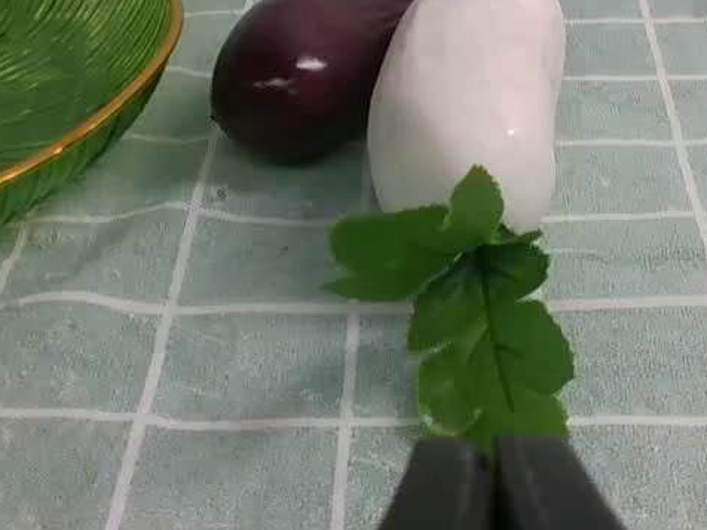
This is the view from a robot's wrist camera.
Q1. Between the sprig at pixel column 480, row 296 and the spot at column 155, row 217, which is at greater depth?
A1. the spot at column 155, row 217

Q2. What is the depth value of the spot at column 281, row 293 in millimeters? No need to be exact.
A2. 361 mm

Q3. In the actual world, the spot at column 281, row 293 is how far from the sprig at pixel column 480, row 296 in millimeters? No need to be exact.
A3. 66 mm

